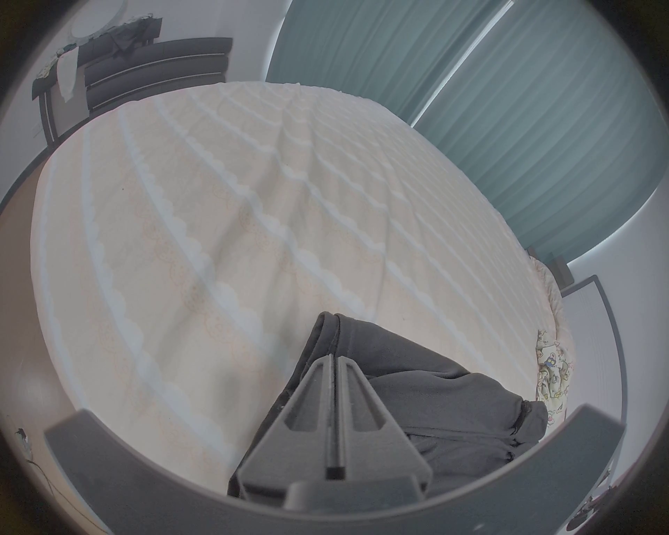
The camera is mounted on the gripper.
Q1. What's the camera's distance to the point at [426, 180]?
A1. 42.6cm.

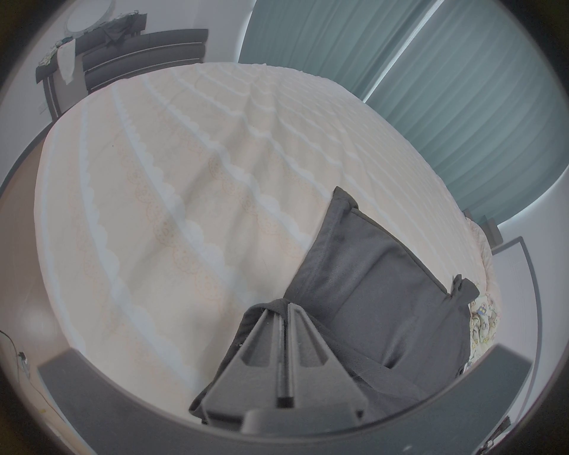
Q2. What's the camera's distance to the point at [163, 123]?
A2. 15.8cm.

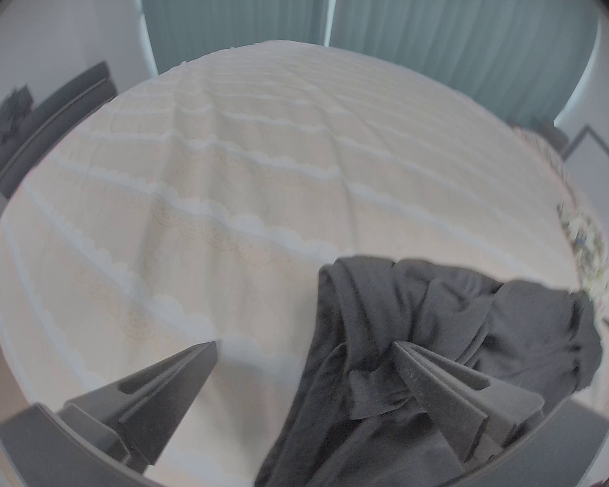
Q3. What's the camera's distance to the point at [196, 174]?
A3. 15.7cm.

